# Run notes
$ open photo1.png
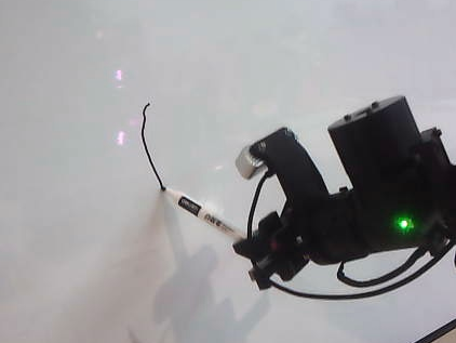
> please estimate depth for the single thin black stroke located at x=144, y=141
That's 54.6 centimetres.
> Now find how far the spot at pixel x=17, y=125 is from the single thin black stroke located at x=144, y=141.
Close to 13.2 centimetres.
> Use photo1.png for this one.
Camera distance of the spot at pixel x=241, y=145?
Close to 60.4 centimetres.
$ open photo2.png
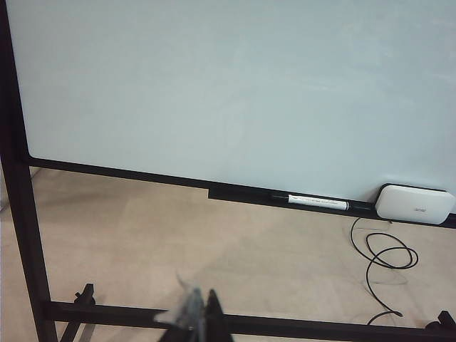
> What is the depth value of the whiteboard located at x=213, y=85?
About 48.0 centimetres.
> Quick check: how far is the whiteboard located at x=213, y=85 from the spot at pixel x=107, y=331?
I'd say 90.1 centimetres.
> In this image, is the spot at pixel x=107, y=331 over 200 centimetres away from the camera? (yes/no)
no
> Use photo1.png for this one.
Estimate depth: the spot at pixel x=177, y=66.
Maybe 55.1 centimetres.
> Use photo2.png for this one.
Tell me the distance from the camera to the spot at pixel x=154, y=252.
About 133.9 centimetres.
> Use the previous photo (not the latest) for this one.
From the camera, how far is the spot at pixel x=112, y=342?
The spot at pixel x=112, y=342 sits about 56.3 centimetres away.
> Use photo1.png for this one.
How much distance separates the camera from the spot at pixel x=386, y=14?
67.6 centimetres from the camera.
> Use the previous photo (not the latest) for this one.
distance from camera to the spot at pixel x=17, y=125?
Maybe 48.4 centimetres.
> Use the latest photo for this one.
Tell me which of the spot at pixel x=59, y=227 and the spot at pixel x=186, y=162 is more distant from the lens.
It's the spot at pixel x=59, y=227.
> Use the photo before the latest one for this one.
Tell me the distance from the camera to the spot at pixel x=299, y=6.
About 61.2 centimetres.
